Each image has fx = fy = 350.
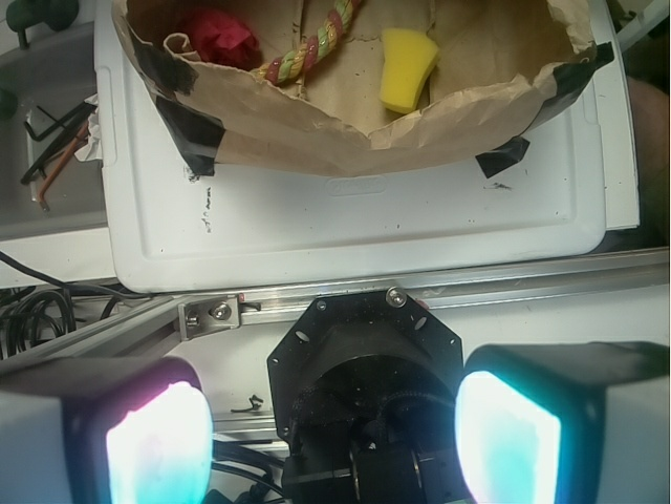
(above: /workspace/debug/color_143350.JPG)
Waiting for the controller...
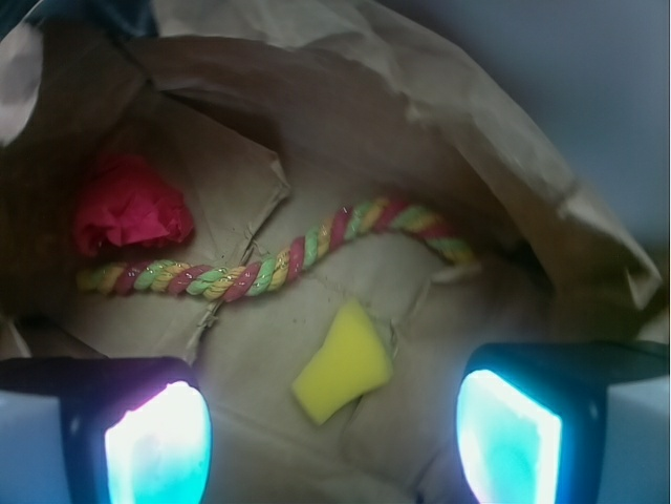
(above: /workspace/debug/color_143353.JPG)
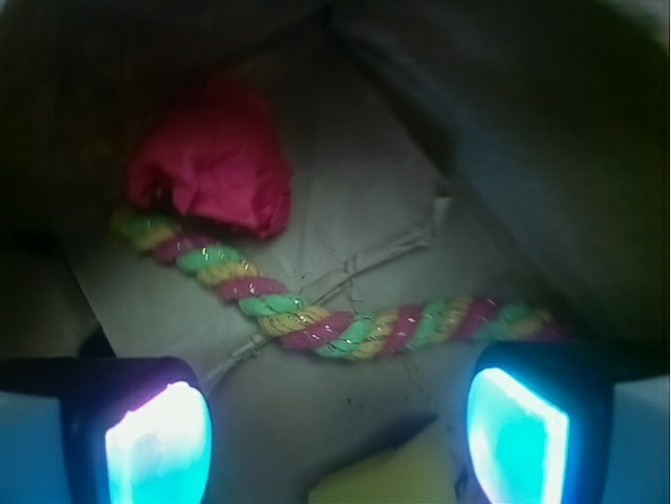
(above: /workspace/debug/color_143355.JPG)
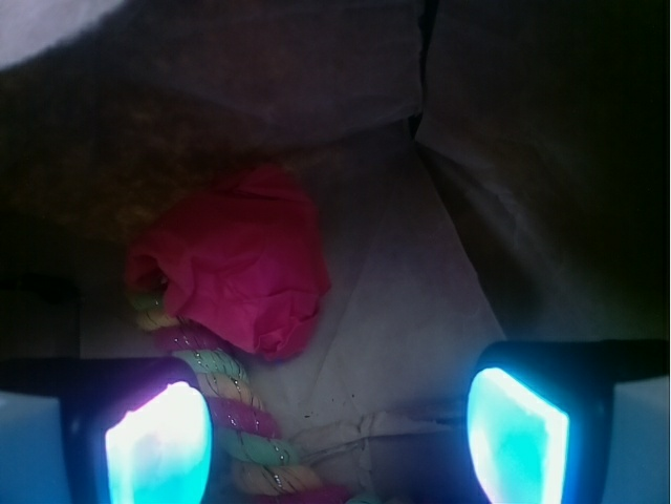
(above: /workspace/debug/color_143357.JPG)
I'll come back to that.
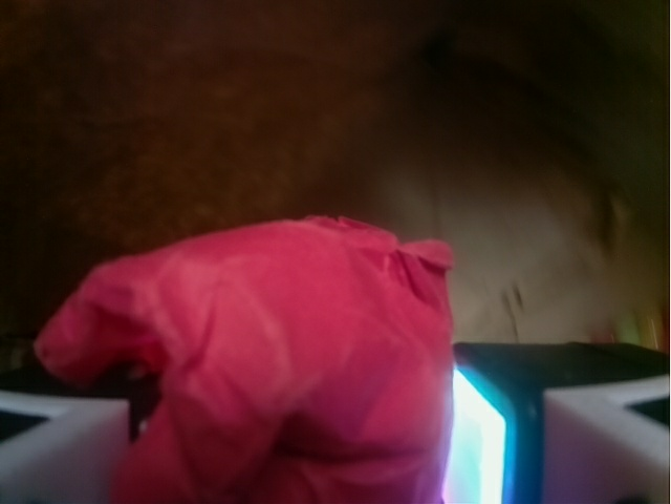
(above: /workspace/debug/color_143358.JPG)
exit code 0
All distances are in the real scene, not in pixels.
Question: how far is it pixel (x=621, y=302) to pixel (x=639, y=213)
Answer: 33 mm

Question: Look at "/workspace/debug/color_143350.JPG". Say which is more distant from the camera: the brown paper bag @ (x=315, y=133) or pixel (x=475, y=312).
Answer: Pixel (x=475, y=312), it's more distant.

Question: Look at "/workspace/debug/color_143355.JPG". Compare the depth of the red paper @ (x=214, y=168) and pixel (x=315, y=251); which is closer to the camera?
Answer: The red paper @ (x=214, y=168) sits closer.

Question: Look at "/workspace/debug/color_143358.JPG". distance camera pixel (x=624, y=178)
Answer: Estimated at 115 mm.

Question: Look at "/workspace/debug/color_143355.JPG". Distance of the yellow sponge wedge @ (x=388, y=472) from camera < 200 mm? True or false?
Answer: true

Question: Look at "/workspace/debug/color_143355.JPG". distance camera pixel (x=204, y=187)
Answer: I'd say 109 mm.

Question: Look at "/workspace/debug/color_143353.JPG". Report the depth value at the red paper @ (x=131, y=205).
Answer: Approximately 166 mm.

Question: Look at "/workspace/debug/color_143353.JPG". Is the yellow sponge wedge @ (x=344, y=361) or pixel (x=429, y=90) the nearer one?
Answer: That would be pixel (x=429, y=90).

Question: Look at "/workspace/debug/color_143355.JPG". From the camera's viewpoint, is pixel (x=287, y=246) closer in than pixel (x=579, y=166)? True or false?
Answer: false

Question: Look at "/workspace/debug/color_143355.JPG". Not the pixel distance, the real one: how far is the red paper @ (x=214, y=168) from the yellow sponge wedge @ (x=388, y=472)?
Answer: My estimate is 123 mm.

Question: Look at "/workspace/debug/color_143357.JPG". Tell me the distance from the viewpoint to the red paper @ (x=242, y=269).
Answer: I'd estimate 91 mm.

